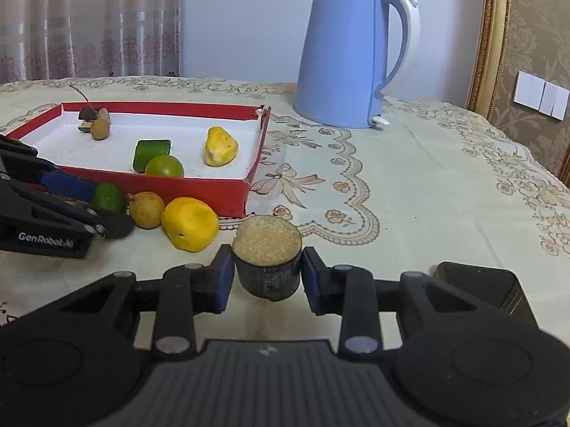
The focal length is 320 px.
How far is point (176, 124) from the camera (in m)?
0.417
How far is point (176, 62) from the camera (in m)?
1.427
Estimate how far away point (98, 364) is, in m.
0.046
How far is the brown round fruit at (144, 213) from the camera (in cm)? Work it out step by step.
Physical size ≈ 2.9 cm
Edge pixels: (142, 228), (149, 191)
Size in pixels = sqrt((149 - 142)^2 + (228 - 191)^2) = 38 px
Distance = focal length * physical size / size in pixels = 320 * 2.9 / 38 = 24.4 cm
